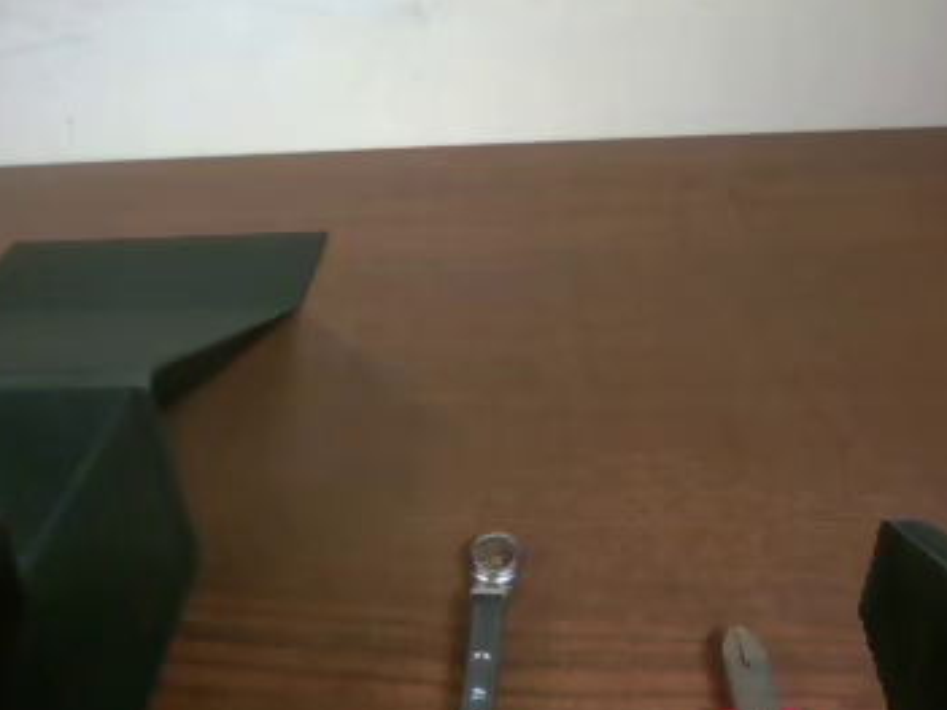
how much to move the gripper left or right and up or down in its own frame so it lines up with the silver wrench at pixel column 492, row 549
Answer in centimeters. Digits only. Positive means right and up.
[+1.9, -17.3]

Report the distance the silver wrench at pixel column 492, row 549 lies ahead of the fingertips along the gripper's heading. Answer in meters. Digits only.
0.181

